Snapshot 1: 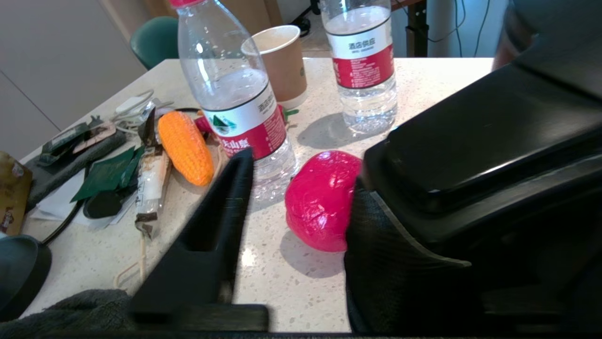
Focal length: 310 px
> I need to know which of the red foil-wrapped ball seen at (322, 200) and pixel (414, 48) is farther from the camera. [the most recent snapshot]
Pixel (414, 48).
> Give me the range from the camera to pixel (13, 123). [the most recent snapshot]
131.9 cm.
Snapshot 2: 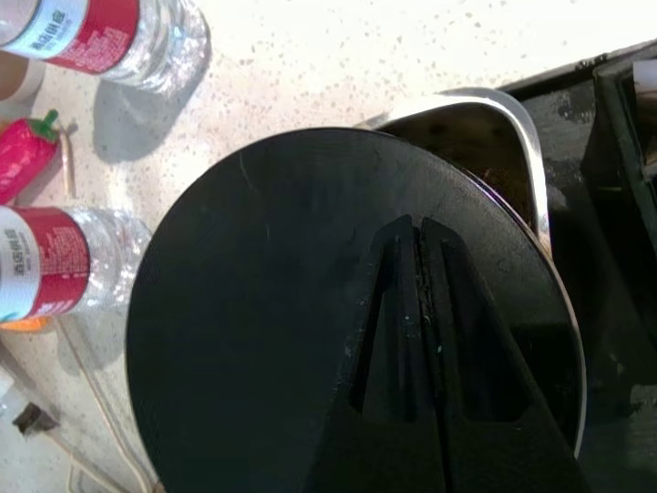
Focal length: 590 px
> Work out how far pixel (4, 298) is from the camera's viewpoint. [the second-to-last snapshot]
29.4 cm.
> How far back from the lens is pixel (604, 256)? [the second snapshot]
27.9 cm.
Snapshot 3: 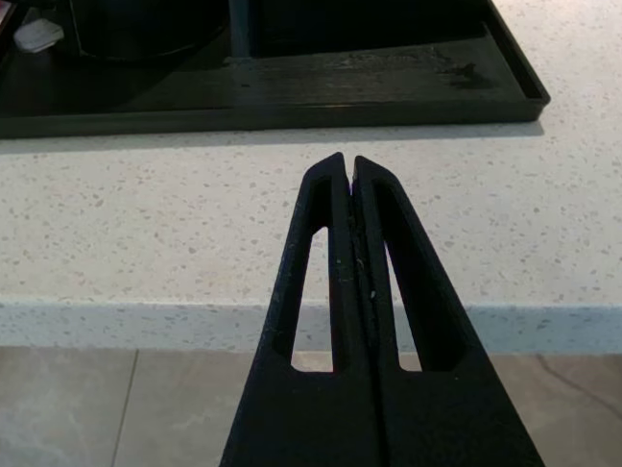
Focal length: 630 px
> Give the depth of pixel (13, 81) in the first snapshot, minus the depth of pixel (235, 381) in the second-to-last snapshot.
114.3 cm.
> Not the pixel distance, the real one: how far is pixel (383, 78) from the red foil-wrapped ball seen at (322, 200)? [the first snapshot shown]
16.3 cm.
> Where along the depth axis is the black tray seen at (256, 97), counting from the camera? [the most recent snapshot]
39.6 cm.
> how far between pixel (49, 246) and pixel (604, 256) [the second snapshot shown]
28.6 cm.
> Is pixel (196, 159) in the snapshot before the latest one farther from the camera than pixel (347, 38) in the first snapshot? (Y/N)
Y.
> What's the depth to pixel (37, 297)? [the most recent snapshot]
29.3 cm.
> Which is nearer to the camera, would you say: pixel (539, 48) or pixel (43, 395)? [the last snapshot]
Pixel (539, 48).
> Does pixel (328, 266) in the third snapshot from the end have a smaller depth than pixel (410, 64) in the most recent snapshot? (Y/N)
Y.
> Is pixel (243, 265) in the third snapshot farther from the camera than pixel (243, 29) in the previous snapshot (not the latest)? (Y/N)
N.
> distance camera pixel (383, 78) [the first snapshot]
31.1 cm.
